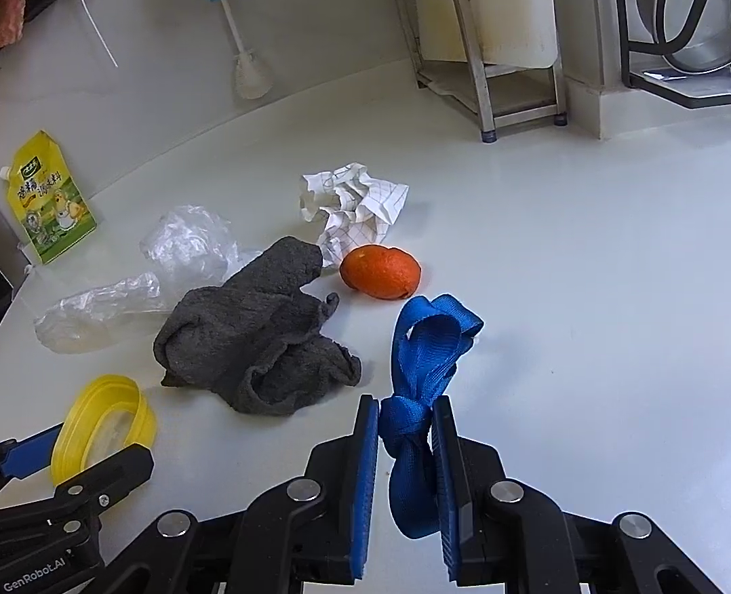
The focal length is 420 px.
farther target (point x=451, y=437, point x=429, y=369): point x=429, y=369
less depth (point x=273, y=199 vs the crumpled checked paper): the crumpled checked paper
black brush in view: no
the blue ribbon strap camera depth: 5 in
